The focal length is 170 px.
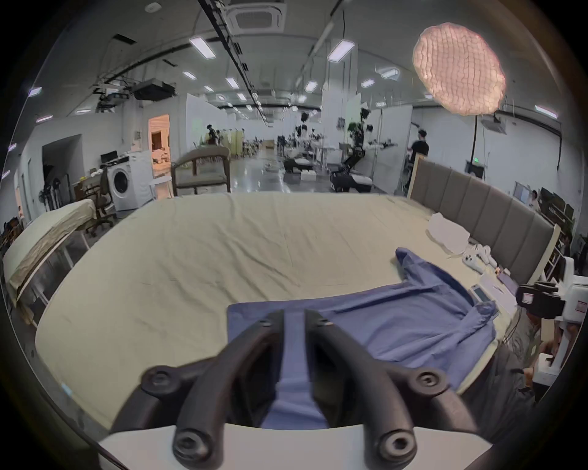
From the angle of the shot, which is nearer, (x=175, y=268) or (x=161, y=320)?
(x=161, y=320)

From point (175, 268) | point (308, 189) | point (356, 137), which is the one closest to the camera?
point (175, 268)

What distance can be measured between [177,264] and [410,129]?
10.976 feet

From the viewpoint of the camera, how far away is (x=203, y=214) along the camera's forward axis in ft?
2.35

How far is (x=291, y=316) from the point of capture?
31.8cm

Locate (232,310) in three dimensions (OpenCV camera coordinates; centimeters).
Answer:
(-12.6, 15.3, 32.0)

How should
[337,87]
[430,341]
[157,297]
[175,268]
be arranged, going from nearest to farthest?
1. [430,341]
2. [157,297]
3. [175,268]
4. [337,87]

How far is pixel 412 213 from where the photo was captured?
35.63 inches

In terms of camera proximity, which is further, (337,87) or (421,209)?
(337,87)

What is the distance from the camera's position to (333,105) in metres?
4.84

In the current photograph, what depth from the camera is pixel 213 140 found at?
19.086ft

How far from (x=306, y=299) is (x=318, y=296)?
0.03 meters

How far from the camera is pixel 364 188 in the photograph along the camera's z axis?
2.67 metres

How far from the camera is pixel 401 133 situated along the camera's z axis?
7.464 ft

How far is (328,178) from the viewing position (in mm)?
3824

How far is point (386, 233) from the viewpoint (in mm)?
658

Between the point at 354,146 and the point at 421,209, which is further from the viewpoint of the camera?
the point at 354,146

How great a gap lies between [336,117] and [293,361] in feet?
21.72

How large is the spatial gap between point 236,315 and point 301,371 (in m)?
0.16

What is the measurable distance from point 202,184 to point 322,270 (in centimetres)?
146.1

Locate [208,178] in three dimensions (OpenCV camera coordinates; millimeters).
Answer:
(-832, -549, 1484)

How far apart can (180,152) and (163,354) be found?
7.63 metres

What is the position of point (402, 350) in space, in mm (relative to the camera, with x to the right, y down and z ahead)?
(210, 223, 245)
